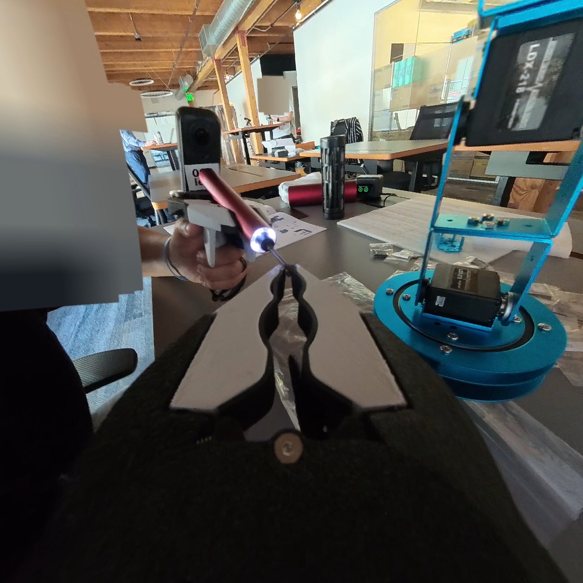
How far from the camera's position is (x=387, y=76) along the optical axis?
4330 mm

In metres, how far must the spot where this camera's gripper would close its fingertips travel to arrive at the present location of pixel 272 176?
1.35

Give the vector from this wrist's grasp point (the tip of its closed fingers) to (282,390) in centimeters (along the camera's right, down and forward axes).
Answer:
(-0.7, 10.9, 7.8)

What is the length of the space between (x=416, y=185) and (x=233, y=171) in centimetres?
134.0

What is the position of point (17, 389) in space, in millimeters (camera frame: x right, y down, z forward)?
(-242, 86, 216)

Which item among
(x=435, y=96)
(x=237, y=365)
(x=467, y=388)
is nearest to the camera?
(x=237, y=365)

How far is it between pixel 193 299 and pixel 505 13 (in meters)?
0.39

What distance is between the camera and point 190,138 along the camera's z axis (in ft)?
0.86

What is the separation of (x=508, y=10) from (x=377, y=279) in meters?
0.30

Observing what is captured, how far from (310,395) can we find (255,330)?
29mm

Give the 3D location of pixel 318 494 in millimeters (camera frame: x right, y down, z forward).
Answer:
(5, 37, 45)

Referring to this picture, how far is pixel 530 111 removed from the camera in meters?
0.11

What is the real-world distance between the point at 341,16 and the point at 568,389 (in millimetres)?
7023

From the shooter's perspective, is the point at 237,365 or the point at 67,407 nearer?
the point at 237,365

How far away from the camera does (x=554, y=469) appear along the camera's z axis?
160 millimetres

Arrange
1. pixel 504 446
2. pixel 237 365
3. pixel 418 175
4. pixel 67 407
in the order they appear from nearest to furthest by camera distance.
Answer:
1. pixel 237 365
2. pixel 504 446
3. pixel 67 407
4. pixel 418 175

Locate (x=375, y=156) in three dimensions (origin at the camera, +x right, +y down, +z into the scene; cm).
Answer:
(54.2, -87.5, 158.6)

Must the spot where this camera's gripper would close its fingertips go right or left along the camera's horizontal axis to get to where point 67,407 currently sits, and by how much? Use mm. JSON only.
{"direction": "left", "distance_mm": 233}

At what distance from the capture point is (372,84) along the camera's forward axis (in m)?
4.61

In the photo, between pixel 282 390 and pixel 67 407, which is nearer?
pixel 282 390

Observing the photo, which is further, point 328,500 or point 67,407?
point 67,407

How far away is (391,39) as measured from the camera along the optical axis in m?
4.06

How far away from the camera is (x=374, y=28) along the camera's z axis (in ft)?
13.83

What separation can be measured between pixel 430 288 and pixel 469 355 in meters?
0.05

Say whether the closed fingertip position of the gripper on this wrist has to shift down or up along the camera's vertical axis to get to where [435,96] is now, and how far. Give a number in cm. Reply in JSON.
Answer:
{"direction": "up", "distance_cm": 302.1}

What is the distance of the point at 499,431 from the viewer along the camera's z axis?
0.598ft

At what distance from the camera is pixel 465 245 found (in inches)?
16.67
